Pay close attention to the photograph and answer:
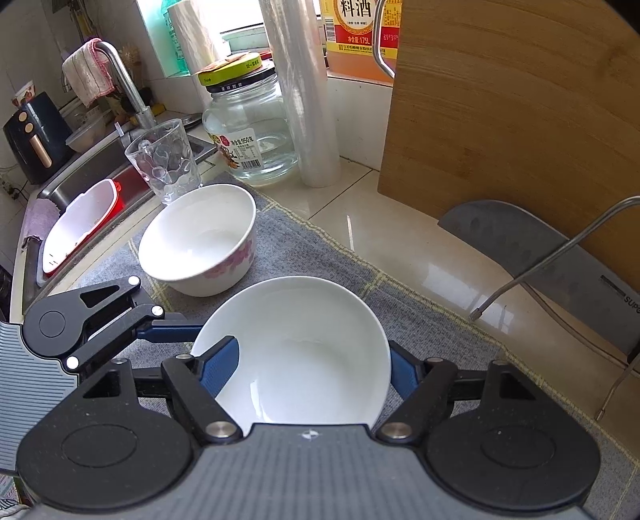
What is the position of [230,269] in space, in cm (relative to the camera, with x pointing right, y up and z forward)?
(-6.1, 0.1, 22.6)

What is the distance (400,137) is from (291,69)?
12.8 centimetres

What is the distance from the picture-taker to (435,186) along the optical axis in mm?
185

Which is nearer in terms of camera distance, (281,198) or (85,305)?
(85,305)

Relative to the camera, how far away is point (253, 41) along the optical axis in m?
0.462

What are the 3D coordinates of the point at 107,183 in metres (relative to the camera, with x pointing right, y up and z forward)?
(-0.405, 0.177, 0.483)

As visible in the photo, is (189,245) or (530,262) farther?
(189,245)

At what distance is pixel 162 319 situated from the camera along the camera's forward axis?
163 mm

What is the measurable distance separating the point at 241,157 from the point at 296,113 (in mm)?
86

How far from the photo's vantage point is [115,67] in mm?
381

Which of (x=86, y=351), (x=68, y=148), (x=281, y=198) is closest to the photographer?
(x=86, y=351)

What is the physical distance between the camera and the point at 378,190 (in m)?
0.220

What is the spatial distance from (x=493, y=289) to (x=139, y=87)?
995 mm

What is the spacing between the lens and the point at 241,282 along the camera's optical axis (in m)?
0.260

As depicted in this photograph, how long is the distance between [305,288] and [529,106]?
16.9 centimetres

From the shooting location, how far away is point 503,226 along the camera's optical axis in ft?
0.508

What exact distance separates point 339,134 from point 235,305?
0.850ft

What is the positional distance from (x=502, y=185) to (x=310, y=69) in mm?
191

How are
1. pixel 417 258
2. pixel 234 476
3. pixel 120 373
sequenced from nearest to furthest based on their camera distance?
pixel 234 476 → pixel 120 373 → pixel 417 258

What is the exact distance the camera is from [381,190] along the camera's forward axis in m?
0.219

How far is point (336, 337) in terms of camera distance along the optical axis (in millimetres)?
161

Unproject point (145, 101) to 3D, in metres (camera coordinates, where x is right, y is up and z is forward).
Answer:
(-0.506, 0.522, 0.712)

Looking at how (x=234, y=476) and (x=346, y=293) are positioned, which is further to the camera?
(x=346, y=293)
